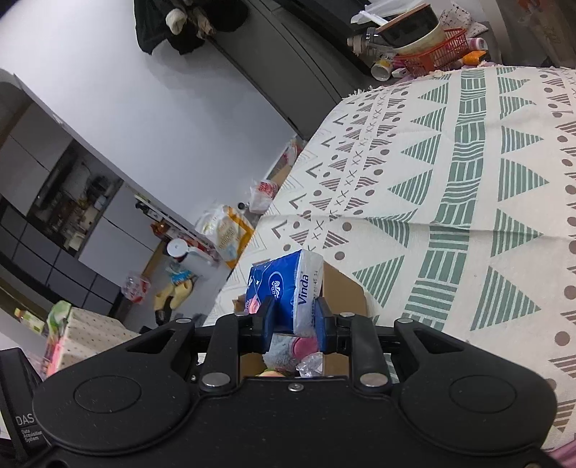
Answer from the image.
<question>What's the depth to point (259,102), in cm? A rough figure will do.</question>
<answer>152 centimetres</answer>
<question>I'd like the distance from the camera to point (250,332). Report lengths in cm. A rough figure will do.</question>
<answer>9 centimetres</answer>
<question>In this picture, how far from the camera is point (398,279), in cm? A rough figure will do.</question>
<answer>31 centimetres</answer>
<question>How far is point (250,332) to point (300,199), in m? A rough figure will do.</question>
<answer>0.47 metres</answer>
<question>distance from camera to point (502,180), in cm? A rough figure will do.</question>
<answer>26 centimetres</answer>
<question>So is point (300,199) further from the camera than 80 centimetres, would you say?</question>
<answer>nope</answer>
